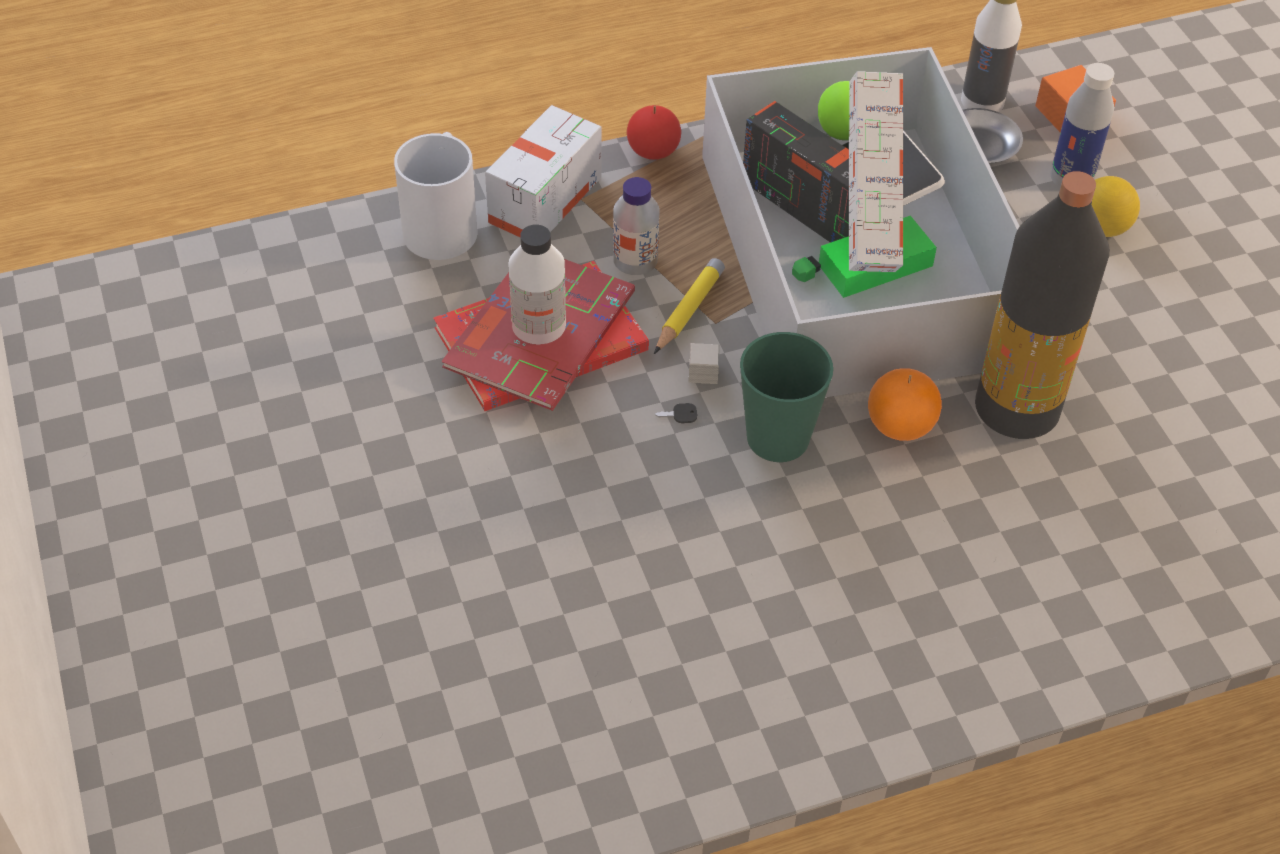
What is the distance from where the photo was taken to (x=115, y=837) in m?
1.55

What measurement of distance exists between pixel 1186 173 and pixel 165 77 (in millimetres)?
2168

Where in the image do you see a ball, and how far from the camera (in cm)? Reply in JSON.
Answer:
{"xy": [1115, 205], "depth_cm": 198.3}

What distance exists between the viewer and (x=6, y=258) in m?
3.24

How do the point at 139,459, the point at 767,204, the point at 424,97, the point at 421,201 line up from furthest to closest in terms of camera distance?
1. the point at 424,97
2. the point at 767,204
3. the point at 421,201
4. the point at 139,459

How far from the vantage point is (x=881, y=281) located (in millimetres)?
1972

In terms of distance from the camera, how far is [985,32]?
6.813 ft

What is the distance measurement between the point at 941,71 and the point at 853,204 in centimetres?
26.1

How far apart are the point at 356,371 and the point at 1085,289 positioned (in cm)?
73.9

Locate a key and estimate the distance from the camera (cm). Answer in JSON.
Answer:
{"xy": [681, 413], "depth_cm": 185.7}

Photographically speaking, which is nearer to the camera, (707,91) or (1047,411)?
(1047,411)

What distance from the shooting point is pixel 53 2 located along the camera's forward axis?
12.139ft

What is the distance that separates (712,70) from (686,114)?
0.14m

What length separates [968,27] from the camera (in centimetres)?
369.9

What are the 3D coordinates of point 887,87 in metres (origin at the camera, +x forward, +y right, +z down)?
(1.863, 0.253, -0.348)

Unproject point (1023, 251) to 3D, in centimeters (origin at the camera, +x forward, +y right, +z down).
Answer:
(168.2, 35.4, -16.2)

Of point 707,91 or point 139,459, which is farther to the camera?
point 707,91

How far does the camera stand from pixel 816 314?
194.6 centimetres

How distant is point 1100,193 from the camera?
198.9 cm
